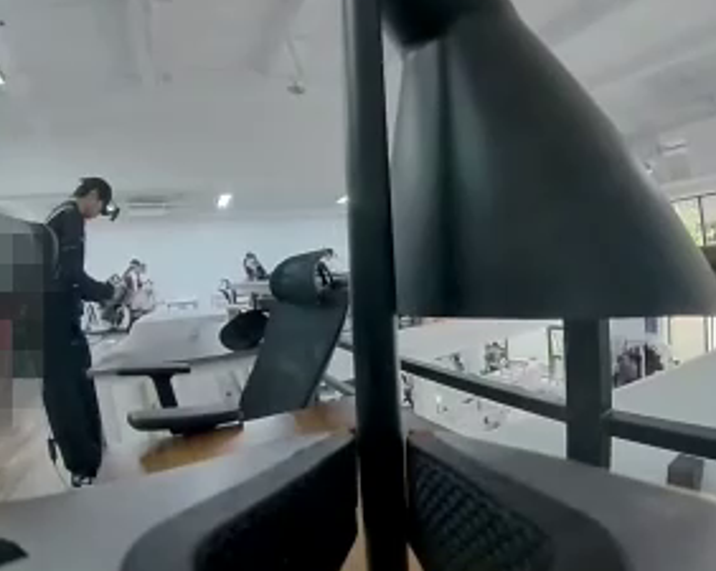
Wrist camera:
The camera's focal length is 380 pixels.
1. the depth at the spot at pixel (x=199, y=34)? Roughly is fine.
Approx. 358 cm.
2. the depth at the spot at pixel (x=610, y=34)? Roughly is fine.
Approx. 362 cm.
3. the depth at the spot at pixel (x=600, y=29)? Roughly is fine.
Approx. 352 cm.
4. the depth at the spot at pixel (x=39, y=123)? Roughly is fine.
Approx. 387 cm.
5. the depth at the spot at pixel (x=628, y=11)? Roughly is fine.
Approx. 311 cm.
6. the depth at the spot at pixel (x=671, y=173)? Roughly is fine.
Approx. 518 cm.
